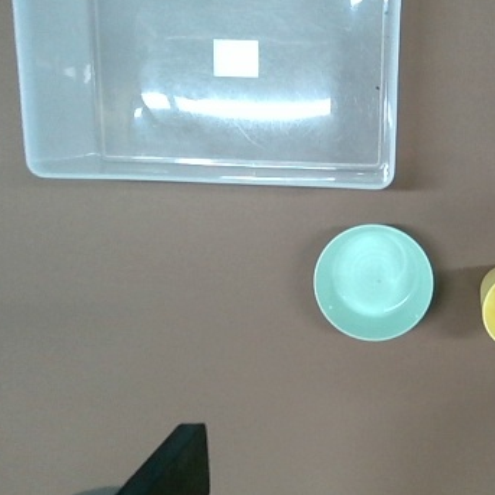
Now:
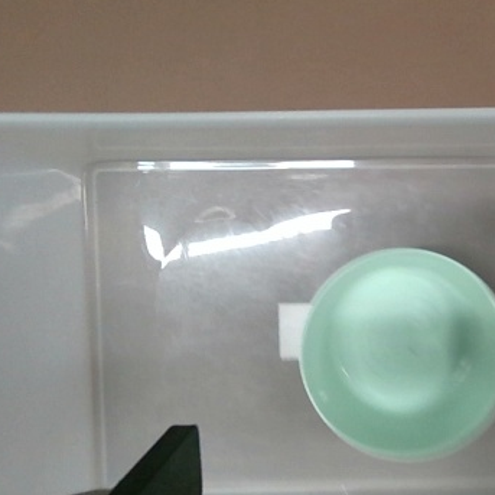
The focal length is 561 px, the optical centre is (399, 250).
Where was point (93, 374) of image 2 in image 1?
[93, 81]
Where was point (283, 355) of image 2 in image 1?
[215, 74]
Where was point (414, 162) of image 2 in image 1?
out of view
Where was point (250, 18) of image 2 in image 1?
out of view
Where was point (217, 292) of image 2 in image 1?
[172, 30]
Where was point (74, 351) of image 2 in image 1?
[81, 60]
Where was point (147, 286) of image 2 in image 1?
[127, 24]
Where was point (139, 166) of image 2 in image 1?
out of view
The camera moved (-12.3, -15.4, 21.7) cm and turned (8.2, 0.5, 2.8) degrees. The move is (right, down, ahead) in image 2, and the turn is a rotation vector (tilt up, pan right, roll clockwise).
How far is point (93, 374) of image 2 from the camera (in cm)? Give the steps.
Same point in image 1: (93, 81)
Lens distortion: small
Corrected for the turn = (93, 81) rotated by (-8.2, -0.5, -2.8) degrees = (90, 180)
Parallax in y = 180 - 374 = -194 px
Pixels from centre = 180 - 250 = -70 px
Depth = (focal length * move down - pixels from centre * move ahead) / parallax = (561 * (-15.4) - (-70) * 21.7) / (-194) = (-8639.4 - (-1519)) / (-194) = -7120.4 / (-194) = 36.7 cm
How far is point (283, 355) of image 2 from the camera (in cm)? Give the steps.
Same point in image 1: (215, 74)
Lens distortion: small
Corrected for the turn = (215, 74) rotated by (-8.2, -0.5, -2.8) degrees = (209, 167)
Parallax in y = 167 - 355 = -188 px
Pixels from centre = 167 - 250 = -83 px
Depth = (focal length * move down - pixels from centre * move ahead) / parallax = (561 * (-15.4) - (-83) * 21.7) / (-188) = (-8639.4 - (-1801.1)) / (-188) = -6838.3 / (-188) = 36.4 cm
